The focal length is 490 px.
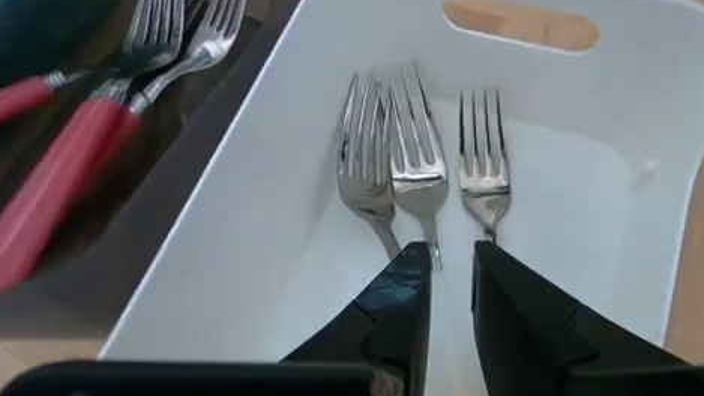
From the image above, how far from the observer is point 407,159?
0.688 feet

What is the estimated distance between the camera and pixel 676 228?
137 mm

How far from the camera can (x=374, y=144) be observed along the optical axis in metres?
0.211

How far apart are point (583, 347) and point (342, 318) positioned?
3.3 centimetres

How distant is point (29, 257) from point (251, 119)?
99mm

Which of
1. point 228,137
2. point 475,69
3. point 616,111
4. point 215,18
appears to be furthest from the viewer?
point 215,18

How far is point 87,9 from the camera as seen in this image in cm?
29.0

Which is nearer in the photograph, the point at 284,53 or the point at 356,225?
the point at 284,53

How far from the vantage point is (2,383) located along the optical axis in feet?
0.760

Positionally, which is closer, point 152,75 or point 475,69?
point 475,69

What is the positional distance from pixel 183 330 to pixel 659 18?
0.182 m

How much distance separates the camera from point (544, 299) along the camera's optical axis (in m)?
0.074

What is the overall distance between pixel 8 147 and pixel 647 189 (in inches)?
12.45

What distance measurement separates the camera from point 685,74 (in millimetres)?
145

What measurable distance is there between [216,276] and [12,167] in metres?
0.172

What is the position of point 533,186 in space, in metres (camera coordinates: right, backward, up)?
(0.079, -0.204, 0.005)

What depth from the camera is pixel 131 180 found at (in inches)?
9.80

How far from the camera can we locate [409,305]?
0.074 metres

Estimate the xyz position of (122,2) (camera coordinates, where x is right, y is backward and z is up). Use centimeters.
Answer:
(-13.5, -29.7, 11.6)

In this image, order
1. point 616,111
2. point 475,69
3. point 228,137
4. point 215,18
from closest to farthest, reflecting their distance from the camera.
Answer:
point 228,137
point 616,111
point 475,69
point 215,18

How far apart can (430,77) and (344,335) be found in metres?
0.169

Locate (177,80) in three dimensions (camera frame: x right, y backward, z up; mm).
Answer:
(-85, -247, 58)
